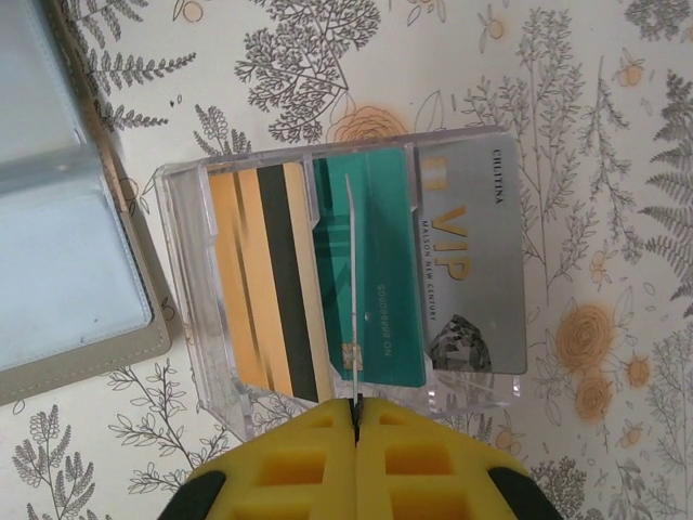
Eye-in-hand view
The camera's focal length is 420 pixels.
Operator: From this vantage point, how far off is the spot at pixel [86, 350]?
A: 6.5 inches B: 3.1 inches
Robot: A
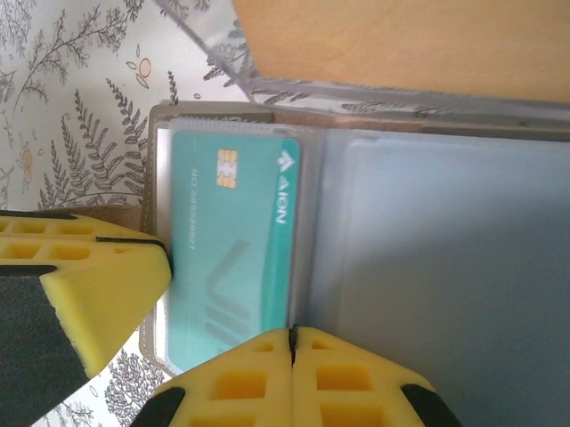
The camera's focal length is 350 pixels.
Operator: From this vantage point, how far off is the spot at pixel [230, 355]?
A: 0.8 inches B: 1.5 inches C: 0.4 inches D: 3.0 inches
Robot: D
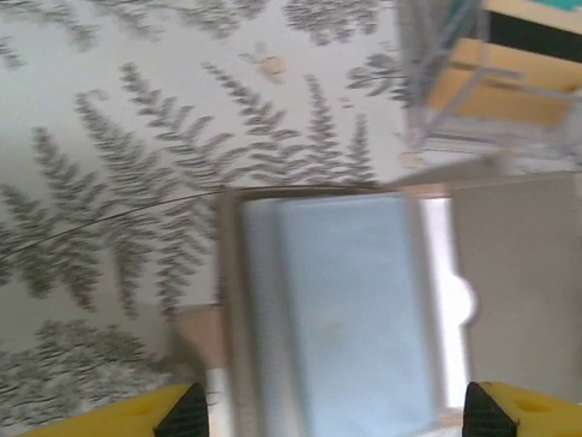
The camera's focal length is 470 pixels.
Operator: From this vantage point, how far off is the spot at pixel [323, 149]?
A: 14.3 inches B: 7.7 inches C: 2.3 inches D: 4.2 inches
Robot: B
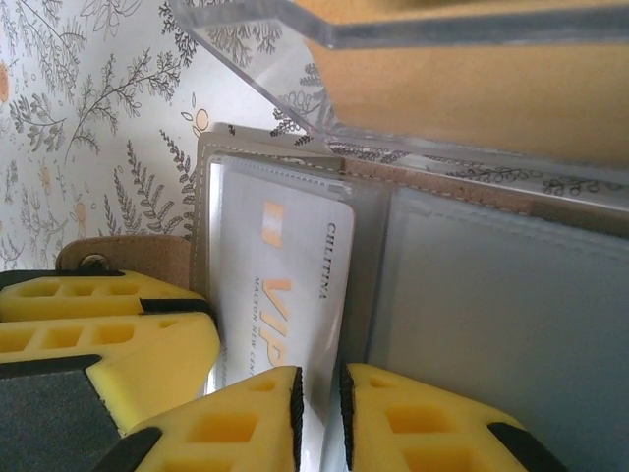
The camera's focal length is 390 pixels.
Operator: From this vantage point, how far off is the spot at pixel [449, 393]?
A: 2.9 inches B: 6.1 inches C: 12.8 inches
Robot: A
